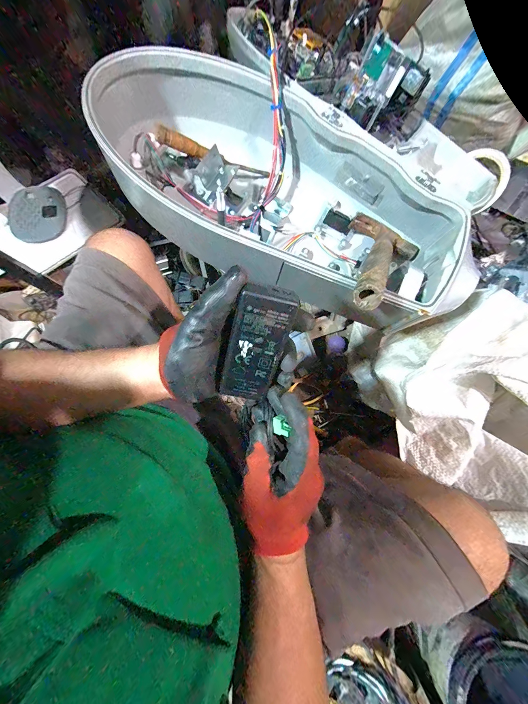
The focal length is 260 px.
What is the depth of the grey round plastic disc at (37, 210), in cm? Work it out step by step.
Endpoints: (7, 213), (67, 213)
True size ≈ 17.8 cm
Size in pixels = 67 − 7 = 60 px
Depth = focal length × true size ÷ size in pixels = 260 × 17.8 ÷ 60 = 77.1 cm
